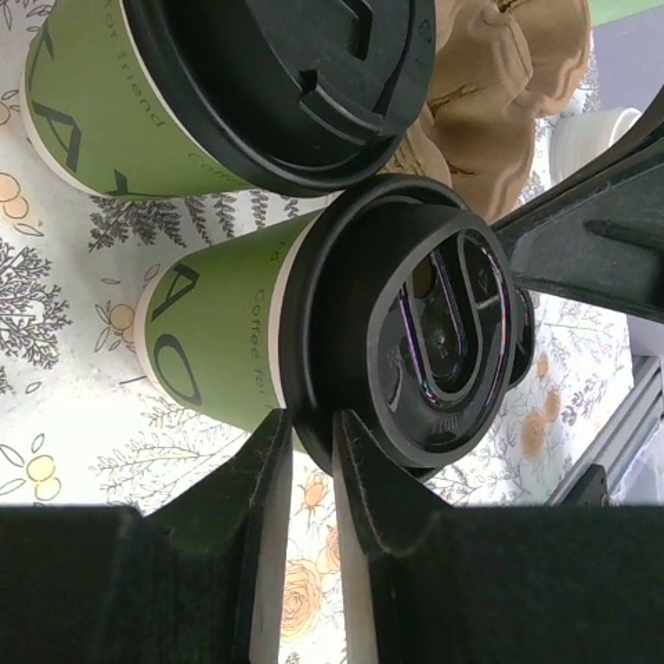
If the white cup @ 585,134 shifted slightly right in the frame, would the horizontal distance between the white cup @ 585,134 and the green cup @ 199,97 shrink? no
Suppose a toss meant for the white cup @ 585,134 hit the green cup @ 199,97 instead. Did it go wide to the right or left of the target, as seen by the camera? left
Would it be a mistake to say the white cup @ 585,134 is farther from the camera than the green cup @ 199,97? no
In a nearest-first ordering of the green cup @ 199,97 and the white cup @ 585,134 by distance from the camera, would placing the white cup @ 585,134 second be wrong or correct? correct
